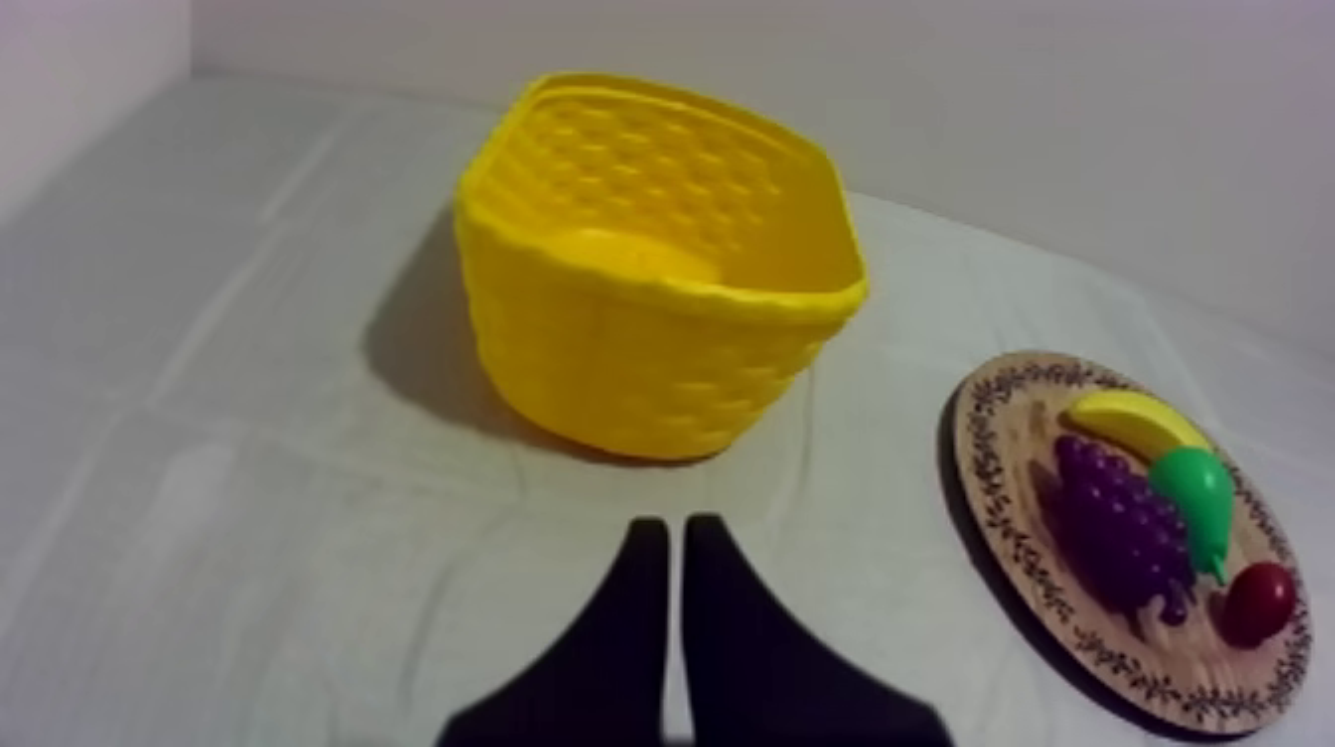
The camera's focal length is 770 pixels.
is the basket at column 726, row 261 over 8.7 centimetres wide -> Yes
Is the basket at column 726, row 261 or is the wooden board at column 1206, row 686 the farther one from the camera? -> basket
Estimate how far the wooden board at column 1206, row 686 lies from the basket at column 726, row 261 in the physical scene. In centimeters, please. No need to be exact. Leave out the unit. -> 42
